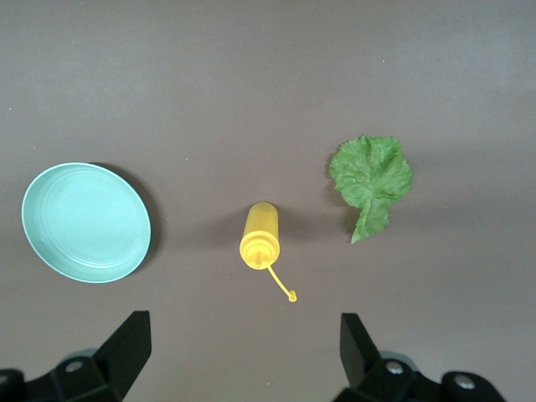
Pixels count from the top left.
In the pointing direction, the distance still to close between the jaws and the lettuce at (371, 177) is 13 inches.
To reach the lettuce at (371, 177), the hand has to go right.
